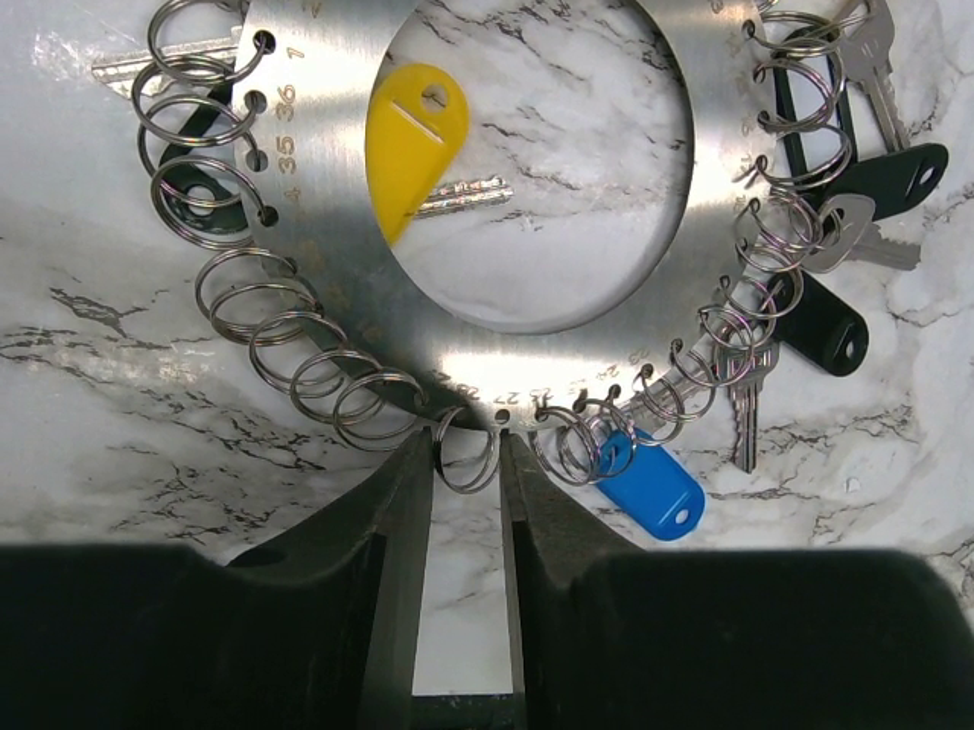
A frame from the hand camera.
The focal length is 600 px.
Query: A crop window is centered on the yellow key at pixel column 411, row 137. To re-center it on the blue key at pixel column 655, row 484, which way should it slide, right or left?
(a) right
(b) left
Result: (a) right
Query: If the yellow key at pixel column 411, row 137 rolls and bumps the blue key at pixel column 655, row 484, does the blue key at pixel column 655, row 484 get pushed left or right as the camera sees it?
(a) right
(b) left
Result: (a) right
